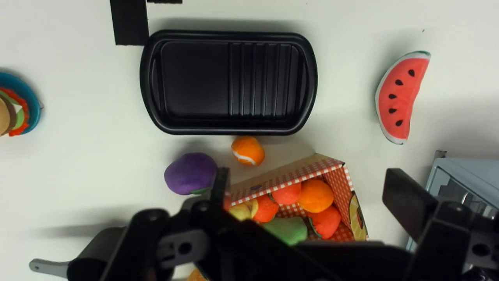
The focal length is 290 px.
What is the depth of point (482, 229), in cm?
11.1
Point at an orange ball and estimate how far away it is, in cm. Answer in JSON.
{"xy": [316, 199], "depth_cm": 46.4}
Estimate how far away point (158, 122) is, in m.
0.437
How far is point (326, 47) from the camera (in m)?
0.427
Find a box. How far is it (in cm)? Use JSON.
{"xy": [319, 167], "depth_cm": 41.1}
